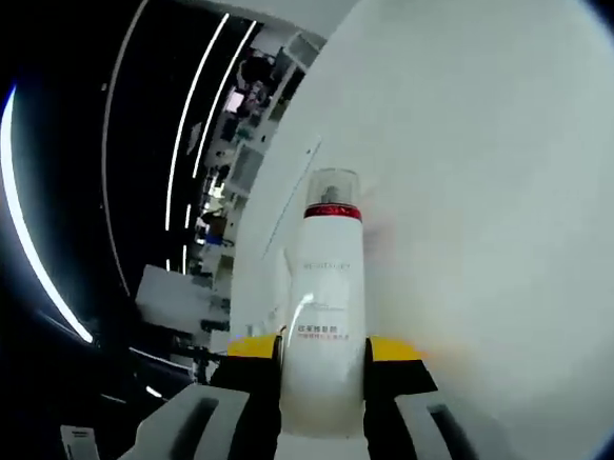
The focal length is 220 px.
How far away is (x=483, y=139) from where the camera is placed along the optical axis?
8.9 centimetres

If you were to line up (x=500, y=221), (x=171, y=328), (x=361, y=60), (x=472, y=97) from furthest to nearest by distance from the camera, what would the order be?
1. (x=171, y=328)
2. (x=361, y=60)
3. (x=472, y=97)
4. (x=500, y=221)

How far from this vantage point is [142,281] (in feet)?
13.317

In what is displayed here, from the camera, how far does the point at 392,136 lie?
0.559 feet

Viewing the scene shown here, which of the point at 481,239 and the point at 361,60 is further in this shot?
the point at 361,60

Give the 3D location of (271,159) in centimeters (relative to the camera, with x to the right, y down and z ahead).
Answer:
(-12.3, -23.8, 72.1)

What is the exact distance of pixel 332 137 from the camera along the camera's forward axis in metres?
0.289

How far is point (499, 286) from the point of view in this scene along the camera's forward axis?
0.069 m

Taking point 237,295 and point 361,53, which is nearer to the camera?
point 361,53

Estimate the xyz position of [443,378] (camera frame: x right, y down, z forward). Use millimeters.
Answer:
(68, 76, 78)

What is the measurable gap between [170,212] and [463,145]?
19.562ft

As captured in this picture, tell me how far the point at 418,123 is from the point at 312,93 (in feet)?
1.451

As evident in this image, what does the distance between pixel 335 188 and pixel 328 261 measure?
0.050 m

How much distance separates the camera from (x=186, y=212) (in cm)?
503.5

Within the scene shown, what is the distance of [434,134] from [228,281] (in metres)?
4.206

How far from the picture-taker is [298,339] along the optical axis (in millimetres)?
90

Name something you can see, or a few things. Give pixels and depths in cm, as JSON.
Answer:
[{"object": "white table", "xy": [501, 183], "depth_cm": 7.7}, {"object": "white spray bottle", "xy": [328, 299], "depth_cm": 9.8}]

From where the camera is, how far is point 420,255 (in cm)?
11.9
